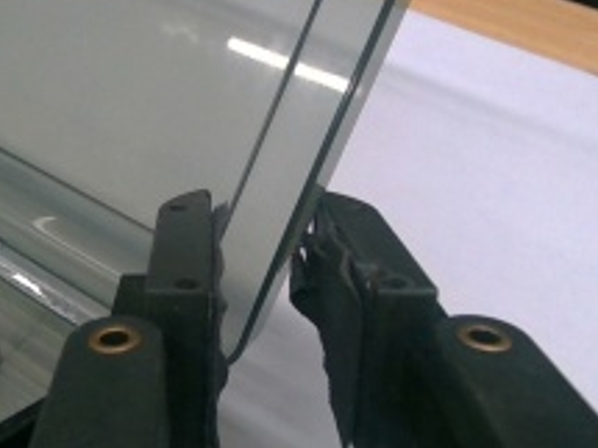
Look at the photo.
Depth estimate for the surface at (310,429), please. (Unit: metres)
0.135
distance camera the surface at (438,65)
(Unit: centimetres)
23.6
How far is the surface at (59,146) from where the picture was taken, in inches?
4.4
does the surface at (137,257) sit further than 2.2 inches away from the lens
Yes.
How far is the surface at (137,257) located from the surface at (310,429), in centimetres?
5.9
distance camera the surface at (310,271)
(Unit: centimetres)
9.9
